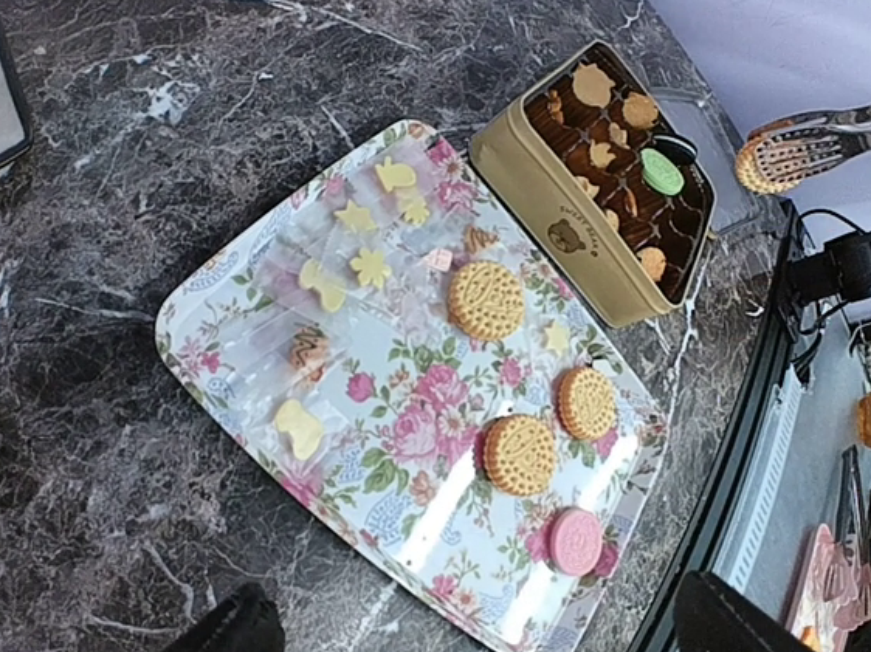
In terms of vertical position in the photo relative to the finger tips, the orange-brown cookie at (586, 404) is further up.
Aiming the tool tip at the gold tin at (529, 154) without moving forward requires 33 mm to the right and 59 mm up.
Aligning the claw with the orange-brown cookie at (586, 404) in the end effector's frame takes 72 mm to the right and 94 mm down.
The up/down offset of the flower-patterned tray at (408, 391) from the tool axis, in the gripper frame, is 54 mm down.
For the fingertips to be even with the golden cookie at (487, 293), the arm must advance 230 mm.
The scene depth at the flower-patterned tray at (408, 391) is 276 mm.
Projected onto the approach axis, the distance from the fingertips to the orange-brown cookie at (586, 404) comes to 228 mm.
